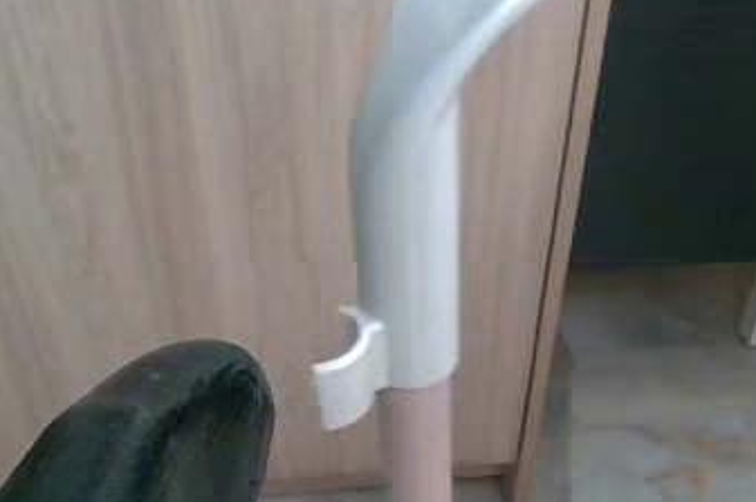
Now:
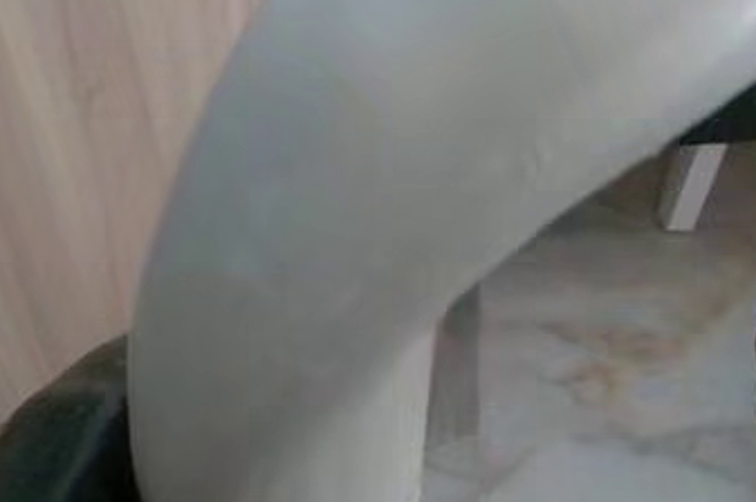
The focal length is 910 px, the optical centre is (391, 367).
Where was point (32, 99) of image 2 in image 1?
[213, 200]
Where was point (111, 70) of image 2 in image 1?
[279, 178]
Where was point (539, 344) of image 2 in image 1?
[629, 443]
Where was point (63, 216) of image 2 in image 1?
[224, 300]
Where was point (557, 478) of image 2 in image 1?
out of view
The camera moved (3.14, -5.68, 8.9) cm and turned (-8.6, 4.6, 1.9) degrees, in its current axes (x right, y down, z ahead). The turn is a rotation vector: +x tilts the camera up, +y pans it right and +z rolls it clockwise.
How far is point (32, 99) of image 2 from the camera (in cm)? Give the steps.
In image 1: (213, 200)
Lens distortion: small
Corrected for the turn = (213, 200) rotated by (8.6, -4.6, -1.9) degrees = (119, 56)
Disparity in x = 119 - 32 = 87 px
Pixels from centre = 119 - 391 = -272 px
Depth = (focal length * move right - pixels from centre * move ahead) / disparity = (910 * 3.14 - (-272) * 8.9) / 87 = (2857.4 - (-2420.8)) / 87 = 5278.2 / 87 = 60.7 cm
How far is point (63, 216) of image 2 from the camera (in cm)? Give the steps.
In image 1: (224, 300)
Lens distortion: small
Corrected for the turn = (224, 300) rotated by (8.6, -4.6, -1.9) degrees = (138, 165)
Disparity in x = 138 - 63 = 75 px
Pixels from centre = 138 - 391 = -253 px
Depth = (focal length * move right - pixels from centre * move ahead) / disparity = (910 * 3.14 - (-253) * 8.9) / 75 = (2857.4 - (-2251.7)) / 75 = 5109.1 / 75 = 68.1 cm
